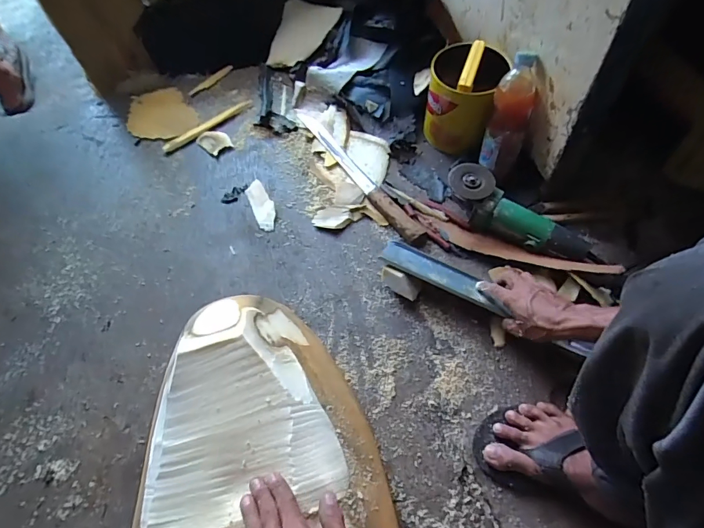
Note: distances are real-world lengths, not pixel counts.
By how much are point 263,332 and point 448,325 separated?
313 millimetres

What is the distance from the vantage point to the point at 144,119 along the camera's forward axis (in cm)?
96.1

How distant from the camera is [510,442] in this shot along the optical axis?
0.576 m

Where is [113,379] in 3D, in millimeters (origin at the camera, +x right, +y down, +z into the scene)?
(-388, 188, 669)

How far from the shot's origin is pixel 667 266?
0.919ft

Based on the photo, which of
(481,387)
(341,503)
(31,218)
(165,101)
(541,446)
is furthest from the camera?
(165,101)

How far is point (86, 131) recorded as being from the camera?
0.958 m

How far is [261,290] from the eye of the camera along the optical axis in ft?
2.434

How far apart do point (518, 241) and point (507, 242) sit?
0.019 metres

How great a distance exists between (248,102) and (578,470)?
3.144ft

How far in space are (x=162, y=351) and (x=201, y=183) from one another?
36.6 cm

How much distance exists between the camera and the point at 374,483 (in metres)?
0.505

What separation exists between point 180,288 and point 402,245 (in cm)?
41.2

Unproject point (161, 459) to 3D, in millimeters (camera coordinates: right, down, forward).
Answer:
(-220, 226, 475)

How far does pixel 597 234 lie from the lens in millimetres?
764

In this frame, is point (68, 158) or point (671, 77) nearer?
point (671, 77)

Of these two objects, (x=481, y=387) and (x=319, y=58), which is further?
(x=319, y=58)

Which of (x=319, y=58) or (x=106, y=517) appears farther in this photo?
(x=319, y=58)

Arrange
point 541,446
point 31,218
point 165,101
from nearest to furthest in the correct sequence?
point 541,446 < point 31,218 < point 165,101

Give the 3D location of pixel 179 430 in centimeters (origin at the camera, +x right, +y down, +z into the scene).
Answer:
(-20.4, 19.6, 48.5)

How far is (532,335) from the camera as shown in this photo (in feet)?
1.931

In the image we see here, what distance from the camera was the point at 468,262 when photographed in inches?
29.05

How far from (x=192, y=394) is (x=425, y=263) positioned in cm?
43.0
